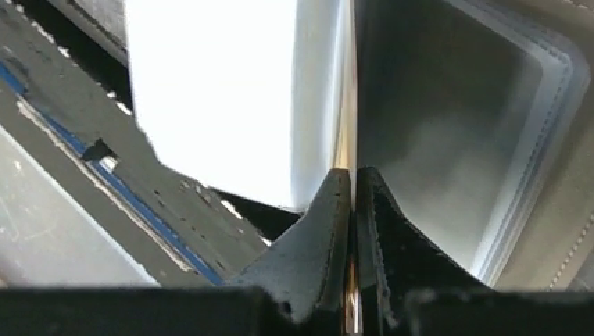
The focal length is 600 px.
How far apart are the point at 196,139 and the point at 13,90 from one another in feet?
0.625

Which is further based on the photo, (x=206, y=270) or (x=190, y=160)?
(x=206, y=270)

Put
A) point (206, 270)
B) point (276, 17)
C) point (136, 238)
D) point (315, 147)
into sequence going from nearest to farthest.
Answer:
point (276, 17), point (315, 147), point (206, 270), point (136, 238)

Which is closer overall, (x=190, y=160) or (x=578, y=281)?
(x=578, y=281)

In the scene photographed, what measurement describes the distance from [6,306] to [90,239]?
0.368 metres

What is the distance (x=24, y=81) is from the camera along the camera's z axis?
1.079 feet

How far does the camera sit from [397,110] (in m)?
0.159

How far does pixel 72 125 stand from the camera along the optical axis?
31.7 cm

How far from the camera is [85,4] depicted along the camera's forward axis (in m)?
0.248

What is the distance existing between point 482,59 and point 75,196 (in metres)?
0.285

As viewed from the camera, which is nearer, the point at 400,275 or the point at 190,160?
the point at 400,275

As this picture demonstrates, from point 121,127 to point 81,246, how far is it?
15.6 centimetres

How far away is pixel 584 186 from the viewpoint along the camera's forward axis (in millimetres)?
135

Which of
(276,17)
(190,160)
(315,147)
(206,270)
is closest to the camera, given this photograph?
(276,17)

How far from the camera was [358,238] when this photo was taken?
10.5cm

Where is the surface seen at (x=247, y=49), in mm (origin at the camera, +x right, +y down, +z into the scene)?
(-13, -32, 161)

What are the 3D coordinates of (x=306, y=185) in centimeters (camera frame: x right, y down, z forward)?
(0.3, 0.5, 18.6)

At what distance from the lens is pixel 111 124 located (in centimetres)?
28.8

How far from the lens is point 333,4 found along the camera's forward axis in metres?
0.145

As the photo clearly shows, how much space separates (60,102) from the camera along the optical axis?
0.311m

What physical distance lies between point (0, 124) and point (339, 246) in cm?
33.9

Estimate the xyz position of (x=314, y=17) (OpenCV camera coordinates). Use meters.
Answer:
(0.005, -0.038, 0.148)

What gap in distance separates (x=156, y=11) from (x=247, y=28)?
2.8 centimetres
